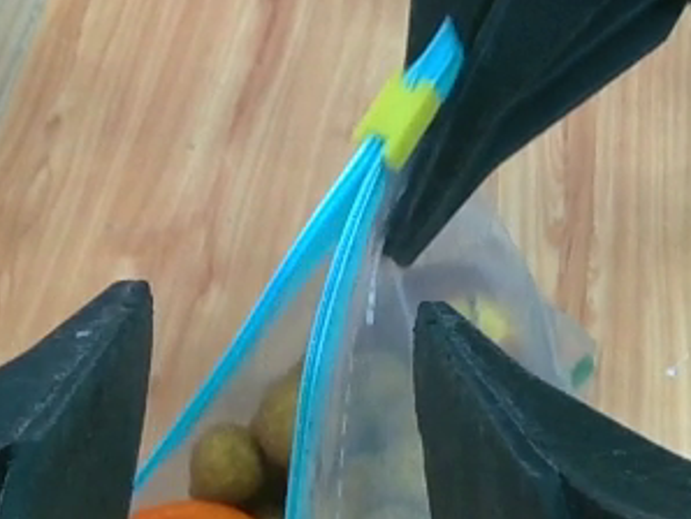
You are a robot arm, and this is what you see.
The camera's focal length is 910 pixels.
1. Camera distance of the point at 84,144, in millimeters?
Roughly 517mm.
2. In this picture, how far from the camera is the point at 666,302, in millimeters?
Roughly 452mm.
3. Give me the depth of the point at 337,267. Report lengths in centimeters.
Roughly 15.3cm.
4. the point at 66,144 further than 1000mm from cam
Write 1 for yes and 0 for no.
0
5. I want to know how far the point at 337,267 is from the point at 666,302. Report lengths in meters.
Roughly 0.338m.
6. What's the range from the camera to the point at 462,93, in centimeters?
Roughly 15.9cm.
